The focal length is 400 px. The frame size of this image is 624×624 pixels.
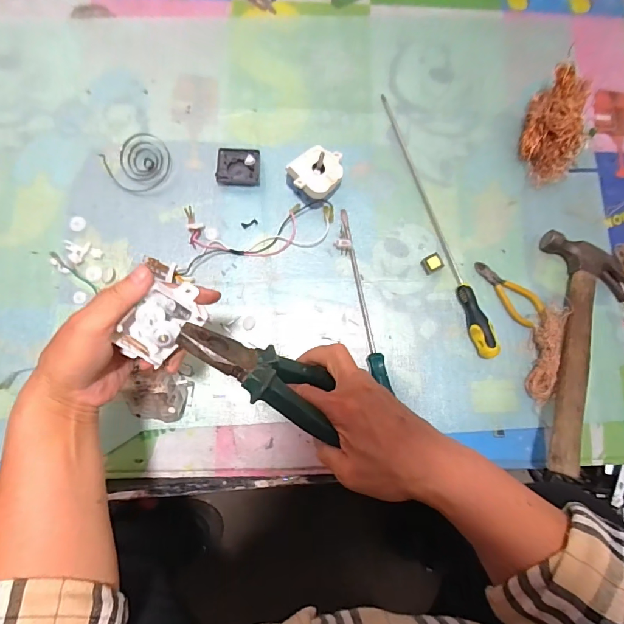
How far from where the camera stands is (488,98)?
0.564 m

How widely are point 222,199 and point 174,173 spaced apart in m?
0.073

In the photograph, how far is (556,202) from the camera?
550 mm

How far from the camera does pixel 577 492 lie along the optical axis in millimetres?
713

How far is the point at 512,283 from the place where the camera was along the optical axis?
0.521m

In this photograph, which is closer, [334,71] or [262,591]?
[334,71]

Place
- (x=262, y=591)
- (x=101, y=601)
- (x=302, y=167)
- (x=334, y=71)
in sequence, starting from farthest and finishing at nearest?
1. (x=262, y=591)
2. (x=334, y=71)
3. (x=302, y=167)
4. (x=101, y=601)

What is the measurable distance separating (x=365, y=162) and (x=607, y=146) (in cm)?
34.1

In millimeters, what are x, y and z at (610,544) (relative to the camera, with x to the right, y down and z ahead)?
(200, 155, 268)

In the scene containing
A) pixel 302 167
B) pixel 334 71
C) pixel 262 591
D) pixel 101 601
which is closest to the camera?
pixel 101 601

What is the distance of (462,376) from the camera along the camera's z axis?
1.656ft

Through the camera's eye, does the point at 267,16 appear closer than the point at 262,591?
Yes

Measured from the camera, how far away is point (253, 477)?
0.484 metres

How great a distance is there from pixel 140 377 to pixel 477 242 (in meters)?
0.452

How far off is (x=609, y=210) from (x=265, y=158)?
0.468 meters

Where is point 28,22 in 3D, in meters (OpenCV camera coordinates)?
(-0.390, -0.397, 0.551)

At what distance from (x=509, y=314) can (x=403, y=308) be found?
0.453 feet

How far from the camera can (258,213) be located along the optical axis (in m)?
0.528

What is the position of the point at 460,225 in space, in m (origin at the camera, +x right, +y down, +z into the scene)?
(0.200, -0.117, 0.540)

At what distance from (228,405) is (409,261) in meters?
0.295

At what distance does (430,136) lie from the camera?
556 mm

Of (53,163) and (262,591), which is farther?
(262,591)

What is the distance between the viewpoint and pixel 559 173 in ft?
1.755
